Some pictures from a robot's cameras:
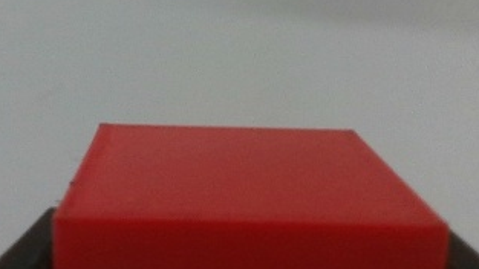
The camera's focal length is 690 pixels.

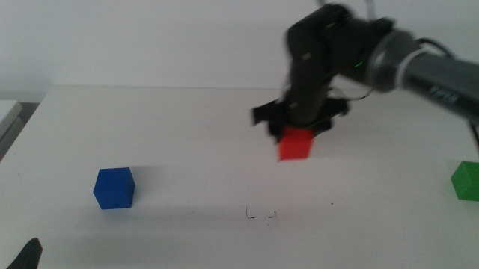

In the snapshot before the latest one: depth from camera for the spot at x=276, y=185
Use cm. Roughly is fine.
13

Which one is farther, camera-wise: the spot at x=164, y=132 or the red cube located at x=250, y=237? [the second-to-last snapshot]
spot at x=164, y=132

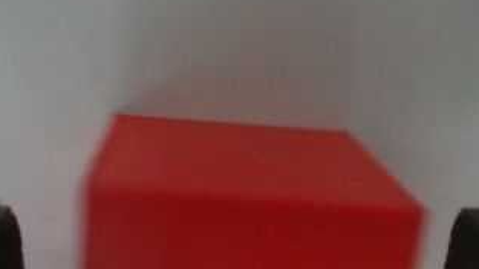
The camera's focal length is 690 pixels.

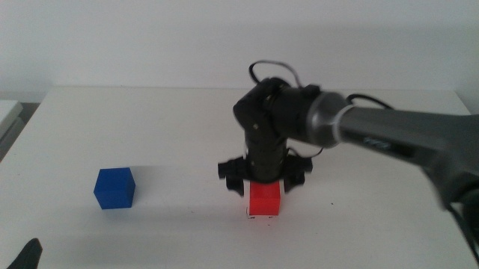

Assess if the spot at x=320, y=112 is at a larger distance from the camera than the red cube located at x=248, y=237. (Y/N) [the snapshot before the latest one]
Y

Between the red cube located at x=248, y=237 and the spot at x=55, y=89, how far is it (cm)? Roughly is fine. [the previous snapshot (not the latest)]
6

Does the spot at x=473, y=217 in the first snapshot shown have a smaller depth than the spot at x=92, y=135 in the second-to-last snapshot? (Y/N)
N

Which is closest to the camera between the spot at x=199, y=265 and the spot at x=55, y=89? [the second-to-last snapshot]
spot at x=199, y=265

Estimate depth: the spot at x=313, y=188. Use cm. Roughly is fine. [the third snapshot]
13

